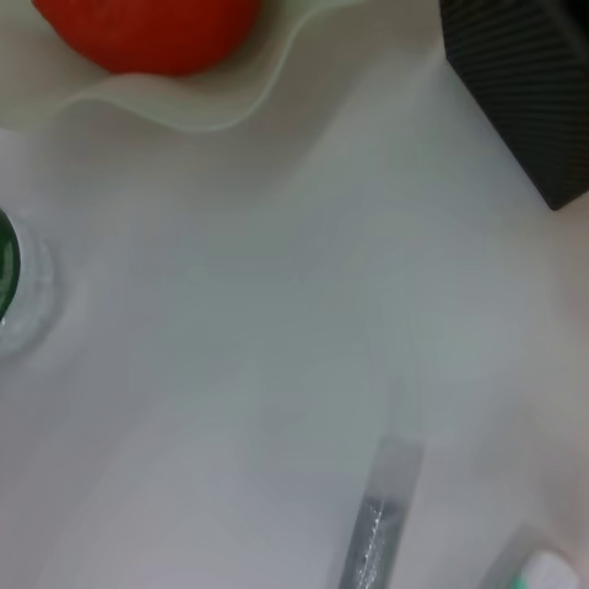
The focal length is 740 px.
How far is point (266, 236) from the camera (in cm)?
26.7
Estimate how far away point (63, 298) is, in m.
0.273
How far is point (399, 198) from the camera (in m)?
0.263
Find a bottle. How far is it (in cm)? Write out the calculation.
Location: (14, 285)
Edge pixels: (13, 219), (13, 355)
Span in pixels = 355 - 219 = 136 px
Physical span ≈ 4.8 cm
Distance from the camera = focal length × physical span / span in pixels = 740 × 4.8 / 136 = 26.1 cm
